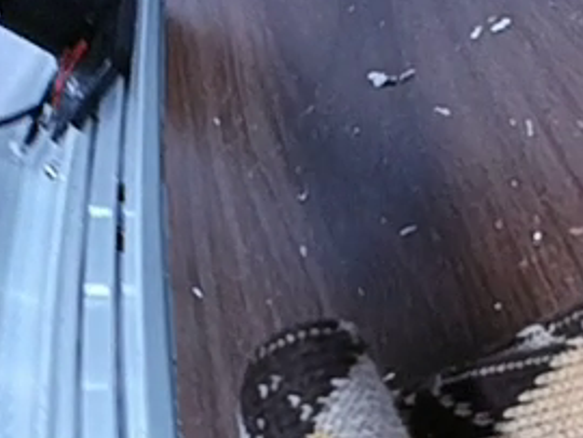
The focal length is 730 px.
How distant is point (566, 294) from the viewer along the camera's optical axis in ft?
0.365

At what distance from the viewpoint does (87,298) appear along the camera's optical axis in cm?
27.1

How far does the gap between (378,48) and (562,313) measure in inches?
4.03

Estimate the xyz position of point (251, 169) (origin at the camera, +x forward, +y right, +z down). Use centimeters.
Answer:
(21.2, -1.2, -1.4)

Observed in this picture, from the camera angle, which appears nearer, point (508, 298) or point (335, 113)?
point (508, 298)

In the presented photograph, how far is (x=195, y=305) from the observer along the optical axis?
20.4cm

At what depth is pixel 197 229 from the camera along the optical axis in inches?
8.77

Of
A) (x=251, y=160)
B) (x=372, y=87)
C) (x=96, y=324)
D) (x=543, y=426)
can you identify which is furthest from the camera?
(x=96, y=324)

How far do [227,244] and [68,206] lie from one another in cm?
16.3

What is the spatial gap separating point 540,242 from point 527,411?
1.34 inches

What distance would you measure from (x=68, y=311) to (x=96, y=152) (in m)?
0.093

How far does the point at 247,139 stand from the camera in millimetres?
223

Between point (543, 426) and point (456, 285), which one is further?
point (456, 285)

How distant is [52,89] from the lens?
1.480 feet

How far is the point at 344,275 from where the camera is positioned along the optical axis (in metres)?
0.159

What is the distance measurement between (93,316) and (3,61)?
16.53 inches

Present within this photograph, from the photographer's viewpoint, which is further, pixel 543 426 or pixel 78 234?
pixel 78 234

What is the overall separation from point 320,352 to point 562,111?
0.069 m

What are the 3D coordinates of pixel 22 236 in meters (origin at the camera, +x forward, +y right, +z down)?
(0.385, -0.147, 0.006)

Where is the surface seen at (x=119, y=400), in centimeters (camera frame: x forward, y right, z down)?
(22.0, -5.4, 5.5)

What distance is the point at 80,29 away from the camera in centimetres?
42.8

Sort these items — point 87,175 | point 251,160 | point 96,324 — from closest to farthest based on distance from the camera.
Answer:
point 251,160
point 96,324
point 87,175

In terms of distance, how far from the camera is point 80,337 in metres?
0.261
